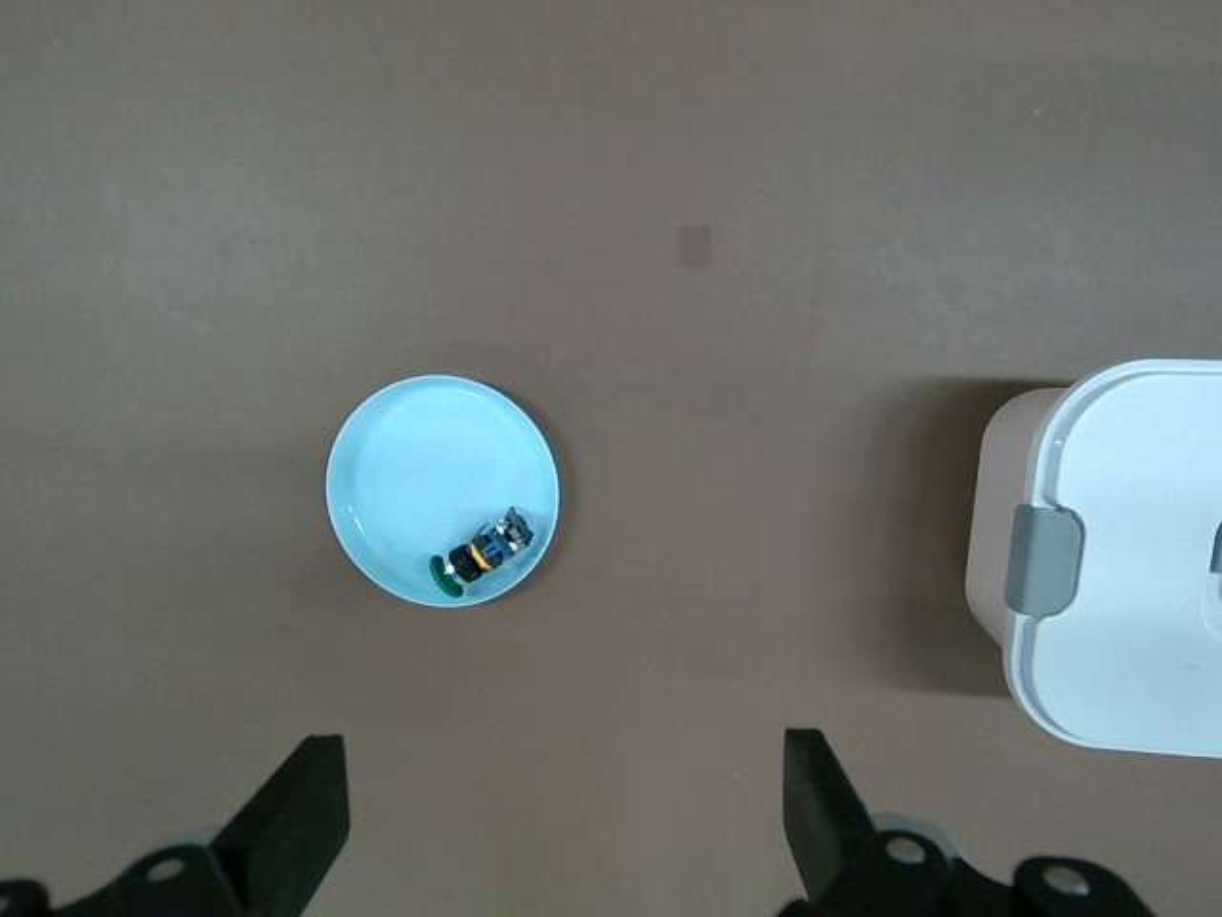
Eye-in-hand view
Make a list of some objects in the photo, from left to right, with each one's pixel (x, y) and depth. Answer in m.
light blue plate: [421, 465]; 0.602 m
small toy figure: [497, 543]; 0.578 m
white plastic container: [1095, 568]; 0.434 m

